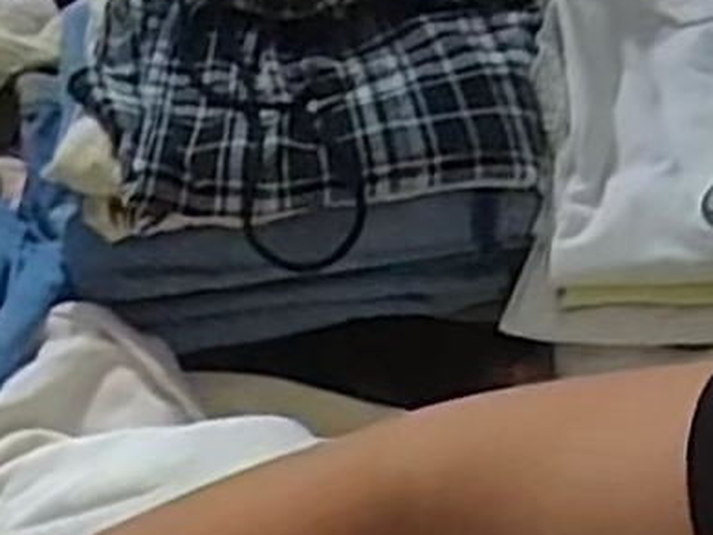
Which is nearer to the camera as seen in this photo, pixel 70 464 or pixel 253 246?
pixel 70 464

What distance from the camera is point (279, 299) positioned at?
26.35 inches

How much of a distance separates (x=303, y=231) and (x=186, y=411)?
0.106m

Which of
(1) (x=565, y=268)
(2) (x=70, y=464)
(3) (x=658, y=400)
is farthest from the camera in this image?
(1) (x=565, y=268)

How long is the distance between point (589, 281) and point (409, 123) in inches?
4.60

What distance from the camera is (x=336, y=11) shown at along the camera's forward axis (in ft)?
2.258

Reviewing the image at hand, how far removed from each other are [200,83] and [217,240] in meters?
0.093

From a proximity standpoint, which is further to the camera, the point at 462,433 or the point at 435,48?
the point at 435,48

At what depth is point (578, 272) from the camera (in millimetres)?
625

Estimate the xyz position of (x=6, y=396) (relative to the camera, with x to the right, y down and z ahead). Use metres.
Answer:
(-0.164, 0.061, 0.589)

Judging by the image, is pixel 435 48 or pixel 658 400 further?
pixel 435 48

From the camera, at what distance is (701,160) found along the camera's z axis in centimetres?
64.7

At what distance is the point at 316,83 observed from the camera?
2.158 feet

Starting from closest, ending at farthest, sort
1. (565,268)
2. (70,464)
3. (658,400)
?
(658,400), (70,464), (565,268)

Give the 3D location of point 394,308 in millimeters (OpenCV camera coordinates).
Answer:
(20, 22, 685)

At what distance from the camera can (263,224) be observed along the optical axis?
2.065 ft

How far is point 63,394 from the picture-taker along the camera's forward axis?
599 mm

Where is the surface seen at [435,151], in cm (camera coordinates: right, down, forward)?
(3.9, -5.7, 62.9)

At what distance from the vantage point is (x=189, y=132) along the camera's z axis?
2.092 ft

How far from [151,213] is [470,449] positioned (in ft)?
1.107

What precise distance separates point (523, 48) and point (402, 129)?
0.299ft

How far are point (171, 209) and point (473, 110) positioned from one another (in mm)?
160

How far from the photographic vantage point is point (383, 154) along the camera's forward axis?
62.9 centimetres
